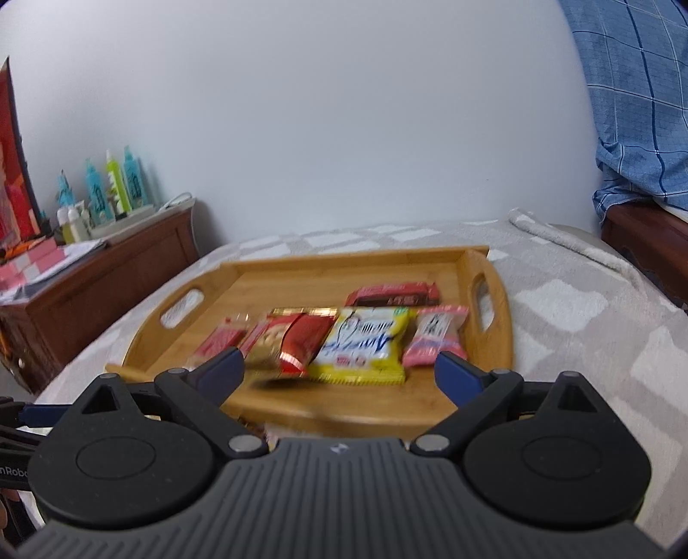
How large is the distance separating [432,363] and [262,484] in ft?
0.666

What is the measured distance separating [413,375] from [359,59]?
59.8cm

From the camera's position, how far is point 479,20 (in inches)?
17.19

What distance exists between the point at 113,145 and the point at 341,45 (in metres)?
0.770

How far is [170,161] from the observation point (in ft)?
2.475

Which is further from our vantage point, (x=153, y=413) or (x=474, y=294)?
(x=474, y=294)

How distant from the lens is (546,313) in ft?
0.865

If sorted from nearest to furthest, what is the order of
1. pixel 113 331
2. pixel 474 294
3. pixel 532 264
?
pixel 474 294
pixel 532 264
pixel 113 331

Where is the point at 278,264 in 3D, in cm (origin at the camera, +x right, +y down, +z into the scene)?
(-8.5, -1.4, 44.1)

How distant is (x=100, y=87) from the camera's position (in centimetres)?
69.3

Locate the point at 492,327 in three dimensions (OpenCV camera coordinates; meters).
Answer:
(0.113, 0.039, 0.217)

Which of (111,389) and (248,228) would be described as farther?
(248,228)

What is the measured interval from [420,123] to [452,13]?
25.5 centimetres

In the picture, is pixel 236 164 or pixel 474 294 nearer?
pixel 474 294

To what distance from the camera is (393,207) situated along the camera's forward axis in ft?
2.192

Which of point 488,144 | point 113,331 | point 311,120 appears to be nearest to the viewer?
point 113,331

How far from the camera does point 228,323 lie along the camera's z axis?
32.9 cm

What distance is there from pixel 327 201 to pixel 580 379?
2.182ft

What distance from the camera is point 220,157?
71.6cm

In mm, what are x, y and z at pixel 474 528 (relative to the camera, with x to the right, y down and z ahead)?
(20, 38, 34)

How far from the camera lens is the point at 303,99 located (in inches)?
23.93

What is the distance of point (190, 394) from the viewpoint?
0.075 meters

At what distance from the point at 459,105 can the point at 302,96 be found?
1.058 ft
